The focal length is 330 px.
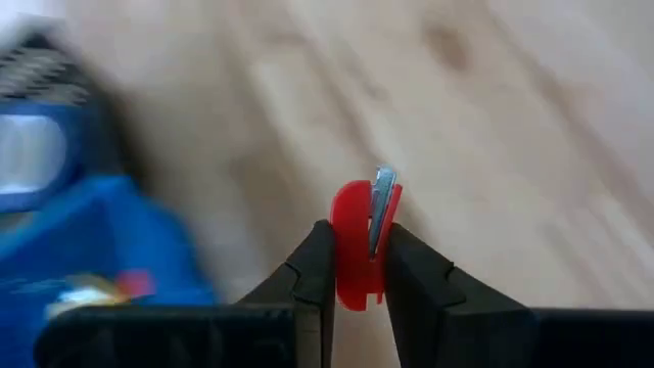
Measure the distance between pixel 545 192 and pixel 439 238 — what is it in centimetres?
5.9

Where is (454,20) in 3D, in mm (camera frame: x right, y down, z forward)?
(73, -98, 193)

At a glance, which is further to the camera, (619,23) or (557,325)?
(619,23)

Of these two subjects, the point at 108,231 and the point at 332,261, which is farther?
the point at 108,231

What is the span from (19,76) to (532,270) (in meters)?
0.31

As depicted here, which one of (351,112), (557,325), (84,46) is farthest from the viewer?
(84,46)

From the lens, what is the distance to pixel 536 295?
0.539ft

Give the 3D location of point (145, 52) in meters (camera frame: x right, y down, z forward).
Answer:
(-0.132, -0.096, 0.234)

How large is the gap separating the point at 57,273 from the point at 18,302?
0.122 ft

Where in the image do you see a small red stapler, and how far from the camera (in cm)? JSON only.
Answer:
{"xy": [360, 245], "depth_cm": 9.5}

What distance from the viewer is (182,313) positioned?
0.04m

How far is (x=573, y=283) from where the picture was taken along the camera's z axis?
162 millimetres

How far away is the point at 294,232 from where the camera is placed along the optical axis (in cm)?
19.3

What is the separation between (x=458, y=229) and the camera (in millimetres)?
176

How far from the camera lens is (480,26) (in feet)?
0.62

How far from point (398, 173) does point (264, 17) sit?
0.450 ft

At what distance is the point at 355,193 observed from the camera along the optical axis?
9.9 centimetres

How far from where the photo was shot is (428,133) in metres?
0.19
